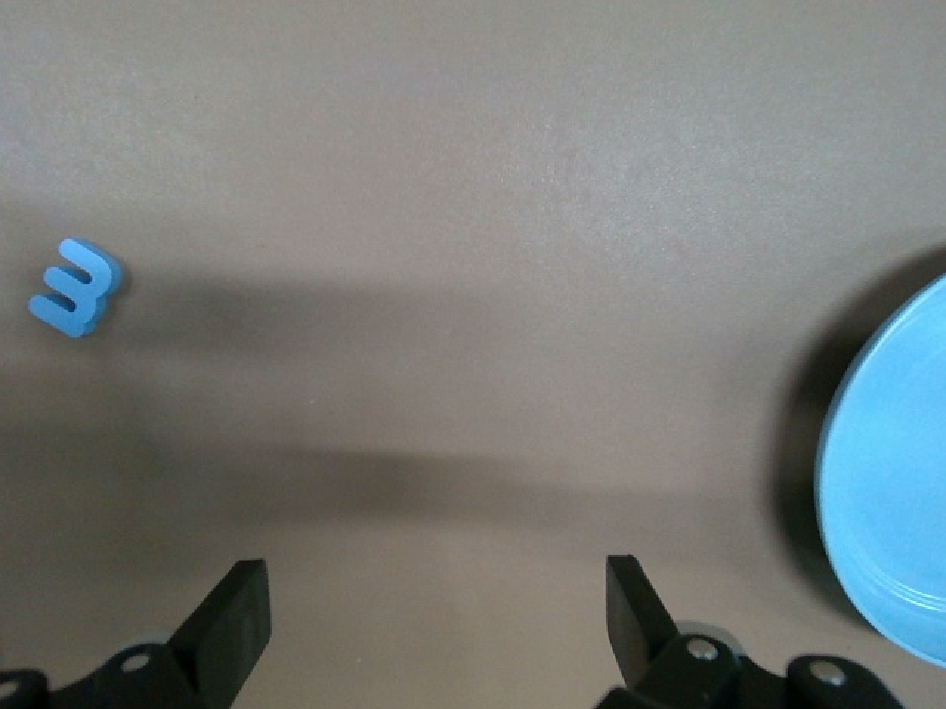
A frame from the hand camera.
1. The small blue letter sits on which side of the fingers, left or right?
left
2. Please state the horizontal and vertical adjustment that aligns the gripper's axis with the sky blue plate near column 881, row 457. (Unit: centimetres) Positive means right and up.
[19.0, 0.5]
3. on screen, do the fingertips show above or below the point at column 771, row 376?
below
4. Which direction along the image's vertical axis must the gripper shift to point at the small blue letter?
up
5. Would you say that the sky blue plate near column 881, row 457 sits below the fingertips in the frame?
no
